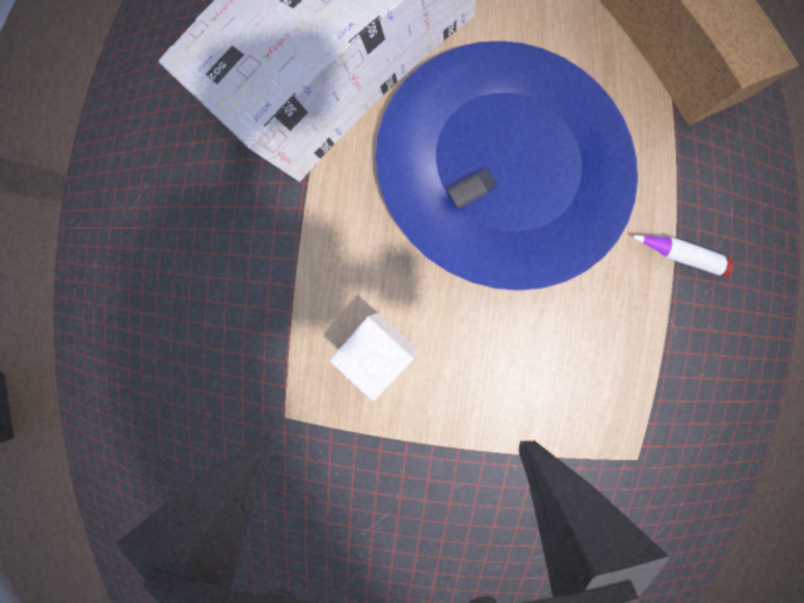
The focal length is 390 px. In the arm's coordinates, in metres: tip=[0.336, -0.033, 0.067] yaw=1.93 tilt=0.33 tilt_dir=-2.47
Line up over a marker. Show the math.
Marker: at (690, 254)
Spot straight below the gripper: (426, 357)
Offset right in the image ≈ 0.201 m
Offset up in the image ≈ 0.077 m
Image right, in the arm's axes = (cos(yaw), sin(yaw)) = (cos(1.93), sin(1.93)) = (-0.352, 0.936)
Image up, in the arm's axes = (-sin(yaw), cos(yaw)) = (-0.936, -0.352)
Move = offset right × image right + offset up × image up = 0.201 × (-0.352, 0.936) + 0.077 × (-0.936, -0.352) = (-0.143, 0.161) m
Goal = tip + move = (0.336, -0.033) + (-0.143, 0.161) = (0.193, 0.128) m
Distance to move = √((-0.143)² + 0.161²) = 0.215 m
Lined up already (within 0.02 m)? 0.215 ≥ 0.02, so no
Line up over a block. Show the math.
Block: at (373, 356)
Spot straight below the gripper: (426, 357)
Offset right in the image ≈ -0.030 m
Offset up in the image ≈ 0.008 m
Image right, in the arm's axes = (cos(yaw), sin(yaw)) = (cos(1.93), sin(1.93)) = (-0.352, 0.936)
Image up, in the arm's axes = (-sin(yaw), cos(yaw)) = (-0.936, -0.352)
Move = offset right × image right + offset up × image up = -0.030 × (-0.352, 0.936) + 0.008 × (-0.936, -0.352) = (0.003, -0.031) m
Goal = tip + move = (0.336, -0.033) + (0.003, -0.031) = (0.339, -0.064) m
Distance to move = √(0.003² + (-0.031)²) = 0.031 m
Lined up already (within 0.02 m)? 0.031 ≥ 0.02, so no
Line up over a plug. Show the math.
Plug: at (471, 189)
Spot straight below the gripper: (426, 357)
Offset right in the image ≈ 0.032 m
Offset up in the image ≈ 0.117 m
Image right, in the arm's axes = (cos(yaw), sin(yaw)) = (cos(1.93), sin(1.93)) = (-0.352, 0.936)
Image up, in the arm's axes = (-sin(yaw), cos(yaw)) = (-0.936, -0.352)
Move = offset right × image right + offset up × image up = 0.032 × (-0.352, 0.936) + 0.117 × (-0.936, -0.352) = (-0.121, -0.011) m
Goal = tip + move = (0.336, -0.033) + (-0.121, -0.011) = (0.215, -0.044) m
Distance to move = √((-0.121)² + (-0.011)²) = 0.121 m
Lined up already (within 0.02 m)? 0.121 ≥ 0.02, so no
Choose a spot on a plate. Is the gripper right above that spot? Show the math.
Plate: at (530, 157)
Spot straight below the gripper: (426, 357)
Offset right in the image ≈ 0.077 m
Offset up in the image ≈ 0.145 m
Image right, in the arm's axes = (cos(yaw), sin(yaw)) = (cos(1.93), sin(1.93)) = (-0.352, 0.936)
Image up, in the arm's axes = (-sin(yaw), cos(yaw)) = (-0.936, -0.352)
Move = offset right × image right + offset up × image up = 0.077 × (-0.352, 0.936) + 0.145 × (-0.936, -0.352) = (-0.163, 0.021) m
Goal = tip + move = (0.336, -0.033) + (-0.163, 0.021) = (0.173, -0.012) m
Distance to move = √((-0.163)² + 0.021²) = 0.164 m
Lined up (within 0.02 m)? 0.164 ≥ 0.02, so no
